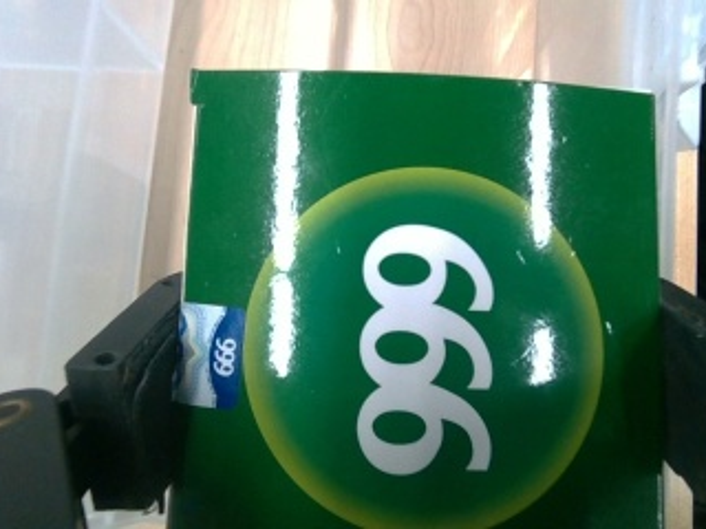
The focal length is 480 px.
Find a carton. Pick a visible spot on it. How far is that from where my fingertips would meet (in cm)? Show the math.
Where the fingertips would meet: pixel (396, 296), depth ≈ 11.4 cm
Carton: pixel (418, 307), depth ≈ 7.3 cm
Forward = object depth − fingertip depth = 7.3 − 11.4 = -4.1 cm
Right of the fingertips ≈ 0.0 cm
Down from the fingertips ≈ -0.1 cm
Total distance = √(forward² + right² + down²) = √((-4.1)² + 0.0² + (-0.1)²) = 4.1 cm
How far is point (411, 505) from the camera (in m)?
0.072
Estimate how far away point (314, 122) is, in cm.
7.4
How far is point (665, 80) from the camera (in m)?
0.120
